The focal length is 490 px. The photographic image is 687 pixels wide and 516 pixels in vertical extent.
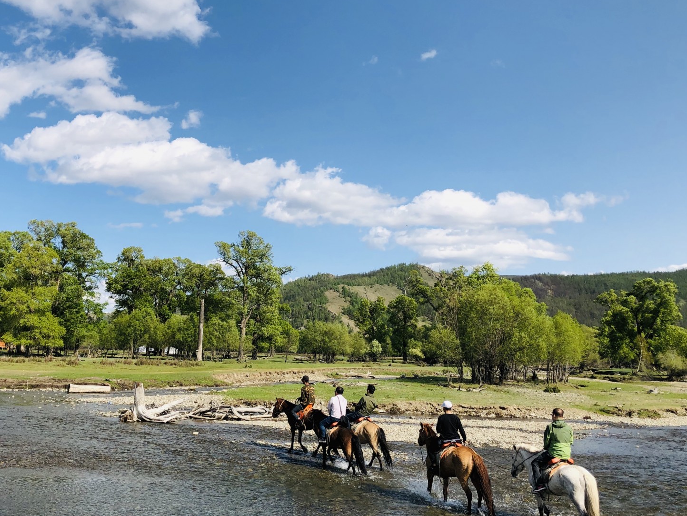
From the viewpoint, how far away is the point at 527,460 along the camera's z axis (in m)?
15.0

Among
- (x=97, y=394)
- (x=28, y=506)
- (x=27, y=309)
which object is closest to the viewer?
(x=28, y=506)

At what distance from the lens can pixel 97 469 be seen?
58.3 feet

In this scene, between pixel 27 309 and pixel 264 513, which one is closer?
pixel 264 513

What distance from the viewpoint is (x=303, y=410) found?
75.2 ft

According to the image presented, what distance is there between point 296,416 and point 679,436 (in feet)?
83.8

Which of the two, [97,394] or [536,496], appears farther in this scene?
[97,394]

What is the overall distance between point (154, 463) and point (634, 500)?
1740 centimetres

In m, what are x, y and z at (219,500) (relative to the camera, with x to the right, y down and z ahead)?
(-3.83, 7.49, 14.78)

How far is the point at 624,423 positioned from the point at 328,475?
93.5 ft

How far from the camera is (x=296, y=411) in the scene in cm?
2295

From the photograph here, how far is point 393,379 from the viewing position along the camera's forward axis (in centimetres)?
6945

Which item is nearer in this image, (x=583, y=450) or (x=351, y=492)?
(x=351, y=492)

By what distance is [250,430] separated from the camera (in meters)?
28.8

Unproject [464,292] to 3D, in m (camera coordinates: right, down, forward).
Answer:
(17.22, 5.10, 72.91)

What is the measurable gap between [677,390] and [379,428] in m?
64.9

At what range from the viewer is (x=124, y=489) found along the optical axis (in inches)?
605

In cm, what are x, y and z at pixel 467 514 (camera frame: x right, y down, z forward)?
(360, 752, 1460)

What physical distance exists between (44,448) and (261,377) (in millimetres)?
46157

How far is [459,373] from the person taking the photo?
237ft

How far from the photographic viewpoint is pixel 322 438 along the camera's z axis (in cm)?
2074

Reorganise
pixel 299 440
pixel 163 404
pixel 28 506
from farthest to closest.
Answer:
1. pixel 163 404
2. pixel 299 440
3. pixel 28 506

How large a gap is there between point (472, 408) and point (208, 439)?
22534 mm
